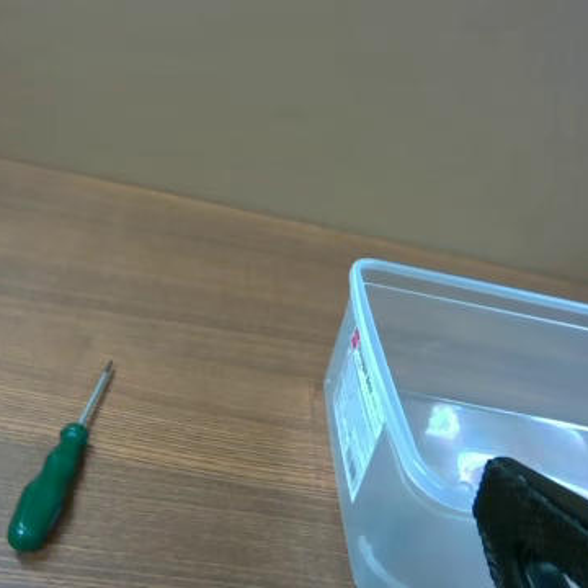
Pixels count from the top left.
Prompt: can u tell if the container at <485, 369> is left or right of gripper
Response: right

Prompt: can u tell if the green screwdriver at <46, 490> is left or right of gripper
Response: left

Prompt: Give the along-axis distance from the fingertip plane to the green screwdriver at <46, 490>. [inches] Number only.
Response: 4.5

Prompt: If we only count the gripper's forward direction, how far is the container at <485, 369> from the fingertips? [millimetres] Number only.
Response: 245

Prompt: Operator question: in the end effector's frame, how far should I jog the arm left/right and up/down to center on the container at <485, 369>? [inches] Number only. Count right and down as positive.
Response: [7.2, 5.6]

